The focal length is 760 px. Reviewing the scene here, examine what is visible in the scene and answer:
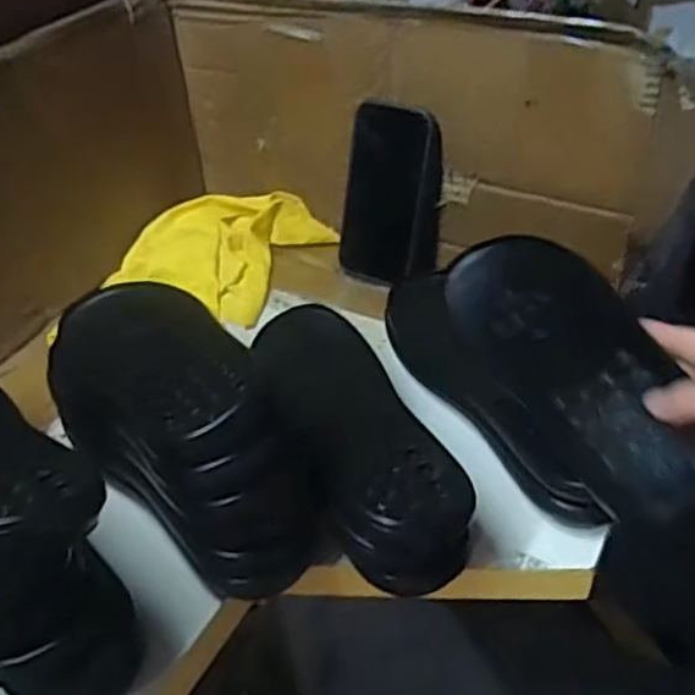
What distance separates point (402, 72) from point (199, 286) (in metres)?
0.281

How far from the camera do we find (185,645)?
0.479m

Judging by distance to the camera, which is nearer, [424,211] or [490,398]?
[490,398]

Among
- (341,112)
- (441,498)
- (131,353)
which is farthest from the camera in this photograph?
(341,112)

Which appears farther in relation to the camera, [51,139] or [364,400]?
[51,139]

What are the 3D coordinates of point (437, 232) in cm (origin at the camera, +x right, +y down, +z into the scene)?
(9.0, -11.4, 75.8)

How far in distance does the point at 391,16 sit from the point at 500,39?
102 millimetres

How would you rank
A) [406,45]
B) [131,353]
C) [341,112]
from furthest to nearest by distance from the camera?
[341,112], [406,45], [131,353]

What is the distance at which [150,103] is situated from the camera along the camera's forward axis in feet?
2.563

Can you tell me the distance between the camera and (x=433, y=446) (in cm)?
50.2

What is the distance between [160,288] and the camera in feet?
1.932

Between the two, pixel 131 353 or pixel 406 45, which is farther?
pixel 406 45

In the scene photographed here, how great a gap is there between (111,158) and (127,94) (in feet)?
0.210

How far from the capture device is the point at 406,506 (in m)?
0.464

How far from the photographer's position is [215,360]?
484mm

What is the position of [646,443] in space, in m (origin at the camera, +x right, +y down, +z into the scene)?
(0.171, 0.055, 0.435)

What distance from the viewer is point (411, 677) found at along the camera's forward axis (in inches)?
45.53

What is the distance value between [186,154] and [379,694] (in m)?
0.828

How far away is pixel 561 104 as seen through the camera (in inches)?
24.68

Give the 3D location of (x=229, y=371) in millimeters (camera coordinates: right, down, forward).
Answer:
(-73, 15, 467)

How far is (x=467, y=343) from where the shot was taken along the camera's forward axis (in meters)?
0.572

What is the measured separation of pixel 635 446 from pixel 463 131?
35.4cm

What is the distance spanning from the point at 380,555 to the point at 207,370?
0.157 metres
